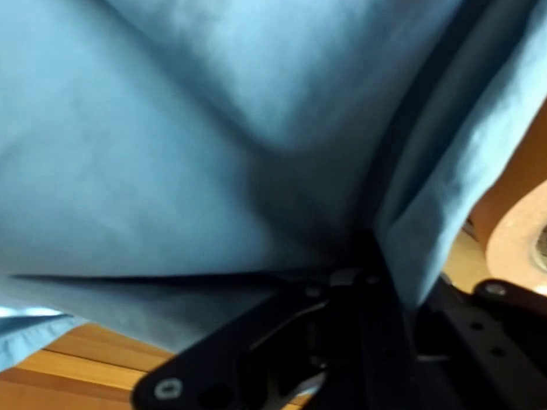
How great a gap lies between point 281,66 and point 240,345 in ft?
0.302

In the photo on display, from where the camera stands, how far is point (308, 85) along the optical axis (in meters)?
0.147

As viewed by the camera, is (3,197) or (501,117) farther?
(3,197)

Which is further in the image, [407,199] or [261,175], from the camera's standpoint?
[261,175]

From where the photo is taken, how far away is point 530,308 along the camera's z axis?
4.20 inches

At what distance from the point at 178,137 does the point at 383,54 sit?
76 millimetres

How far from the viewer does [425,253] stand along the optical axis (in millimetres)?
120

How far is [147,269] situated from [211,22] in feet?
0.303

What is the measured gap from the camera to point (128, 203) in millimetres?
162

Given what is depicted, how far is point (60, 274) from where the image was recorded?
0.569 ft

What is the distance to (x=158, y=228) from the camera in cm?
16.3

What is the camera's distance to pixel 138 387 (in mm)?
87

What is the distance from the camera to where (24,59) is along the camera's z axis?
0.142m

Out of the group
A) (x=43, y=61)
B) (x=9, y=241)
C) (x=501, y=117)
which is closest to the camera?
(x=501, y=117)

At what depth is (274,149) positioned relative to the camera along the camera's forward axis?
0.157 metres

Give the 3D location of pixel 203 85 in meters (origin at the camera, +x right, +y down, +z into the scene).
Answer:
(-0.023, -0.041, 0.148)

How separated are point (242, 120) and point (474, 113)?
76mm

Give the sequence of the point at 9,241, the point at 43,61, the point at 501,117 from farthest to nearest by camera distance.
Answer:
1. the point at 9,241
2. the point at 43,61
3. the point at 501,117

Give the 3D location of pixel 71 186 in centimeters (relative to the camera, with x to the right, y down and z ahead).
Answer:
(-7.3, -0.7, 16.1)

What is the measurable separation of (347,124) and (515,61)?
56 mm

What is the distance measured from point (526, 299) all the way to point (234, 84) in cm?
11.0

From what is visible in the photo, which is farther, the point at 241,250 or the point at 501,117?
the point at 241,250

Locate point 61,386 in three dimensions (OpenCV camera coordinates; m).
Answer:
(-0.194, 0.167, 0.405)
